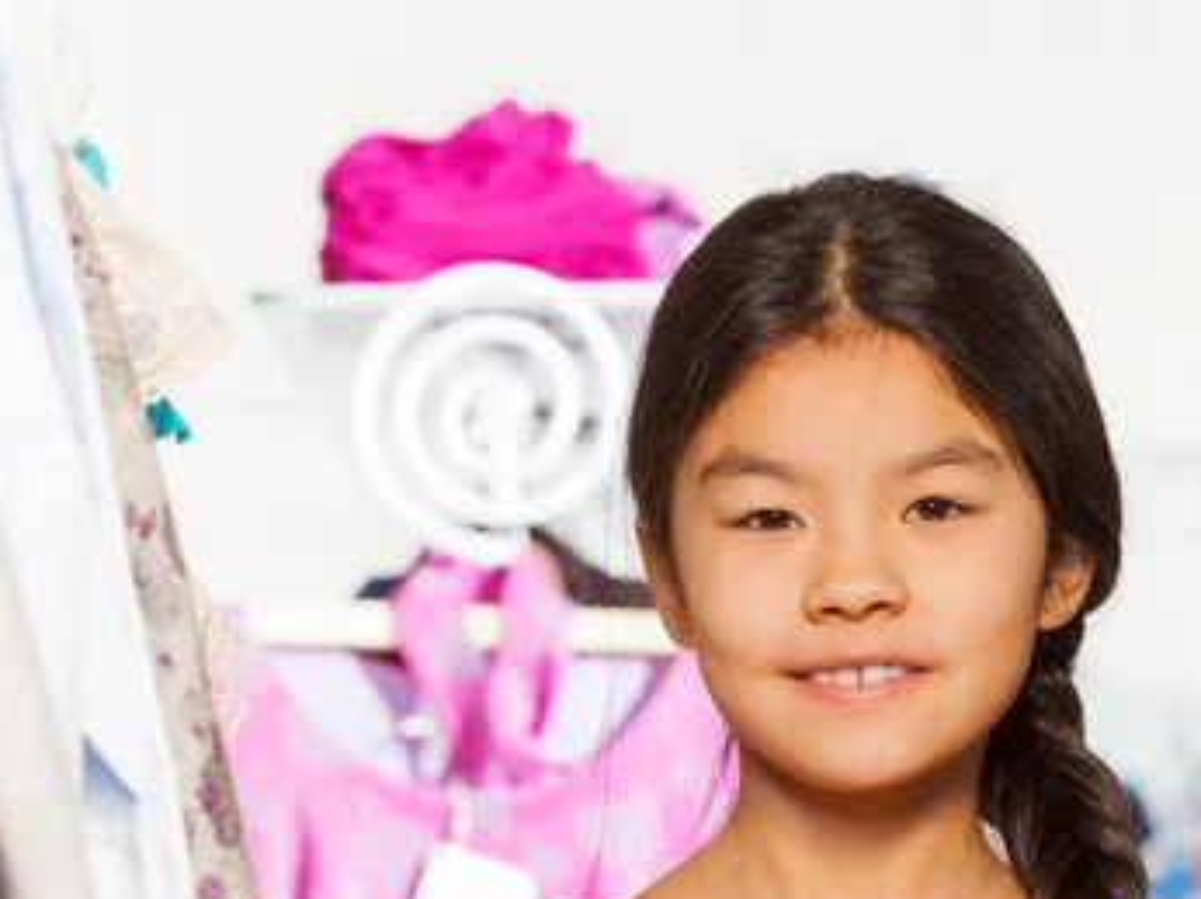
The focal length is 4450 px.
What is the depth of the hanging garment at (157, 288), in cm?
169.3
